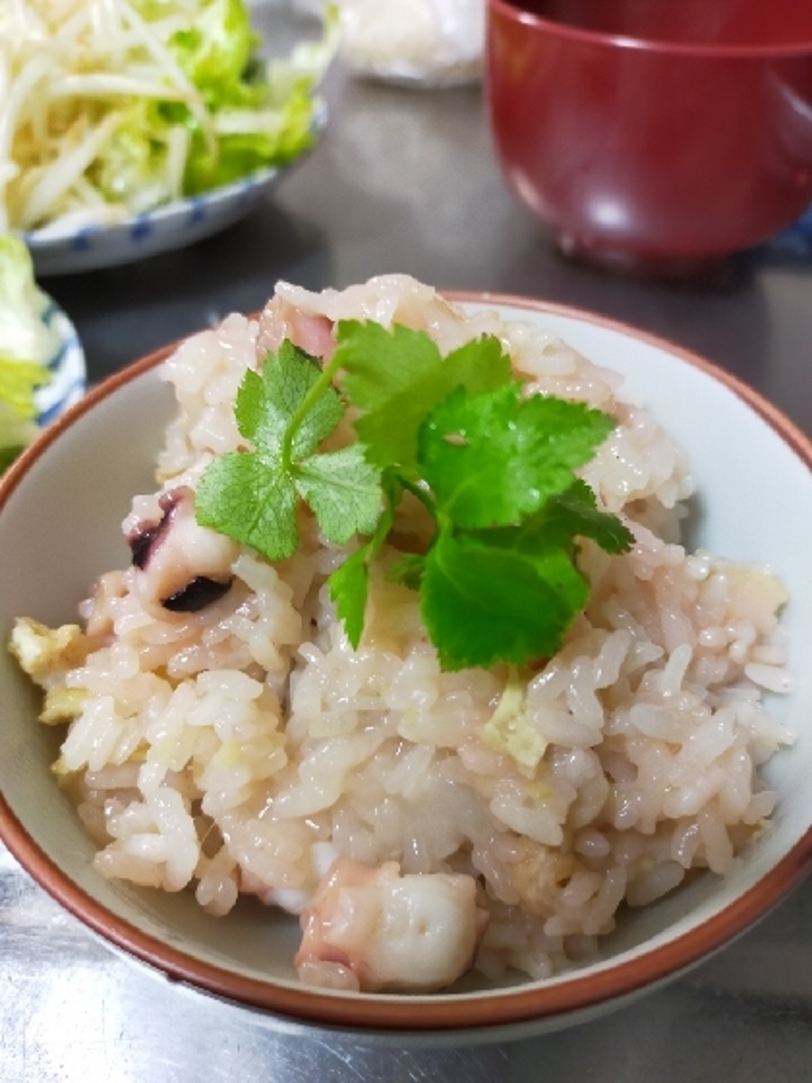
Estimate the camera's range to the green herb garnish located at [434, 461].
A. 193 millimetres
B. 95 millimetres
A
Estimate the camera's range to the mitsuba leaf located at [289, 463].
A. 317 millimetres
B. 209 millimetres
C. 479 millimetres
B
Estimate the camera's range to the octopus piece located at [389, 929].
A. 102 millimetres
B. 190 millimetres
B
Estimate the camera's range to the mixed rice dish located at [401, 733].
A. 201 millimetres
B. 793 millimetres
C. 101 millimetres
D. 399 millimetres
A
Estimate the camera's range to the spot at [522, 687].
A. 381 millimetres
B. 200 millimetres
B
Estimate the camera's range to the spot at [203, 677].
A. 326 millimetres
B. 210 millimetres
B
